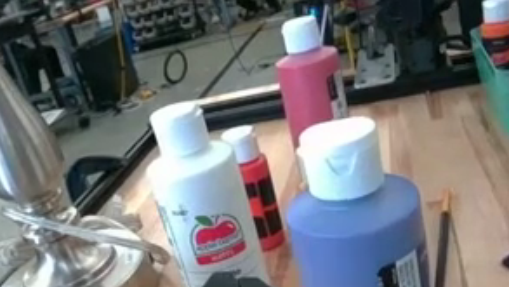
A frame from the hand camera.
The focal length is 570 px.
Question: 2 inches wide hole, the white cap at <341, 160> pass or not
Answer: yes

